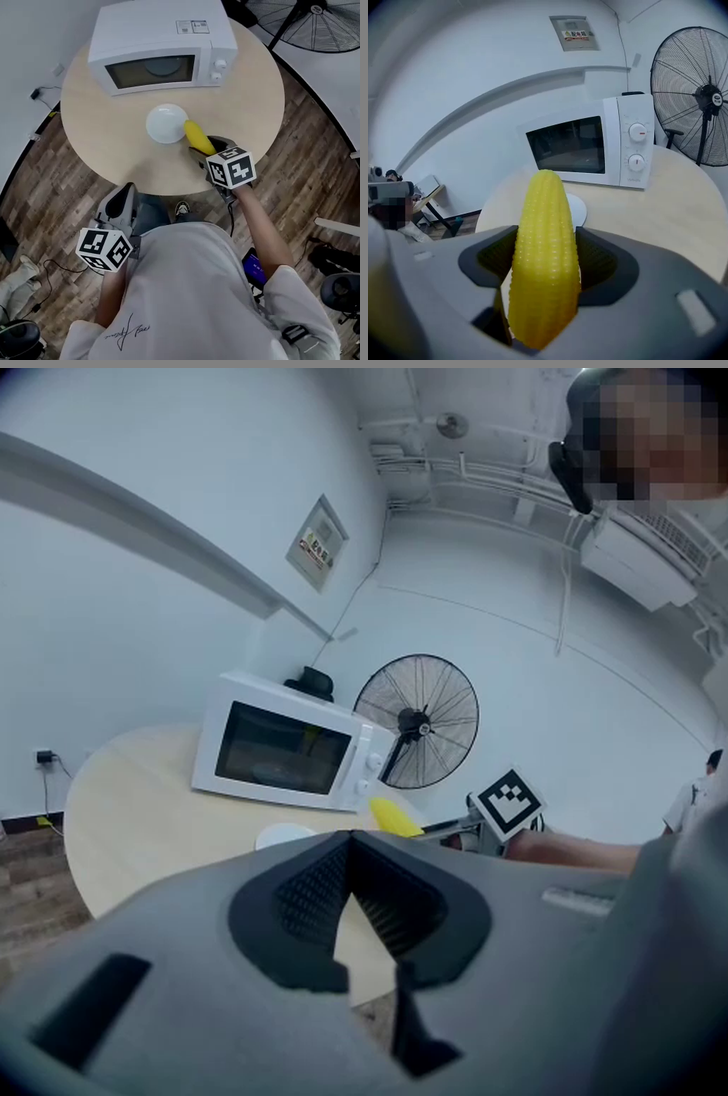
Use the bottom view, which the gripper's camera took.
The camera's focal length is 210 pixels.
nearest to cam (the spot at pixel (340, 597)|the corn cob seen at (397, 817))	The corn cob seen at (397, 817).
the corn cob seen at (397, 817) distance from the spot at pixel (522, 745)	1.66 m.
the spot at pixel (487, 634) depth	1.54 m.
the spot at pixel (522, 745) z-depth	1.47 m.
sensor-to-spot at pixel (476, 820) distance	0.23 m.
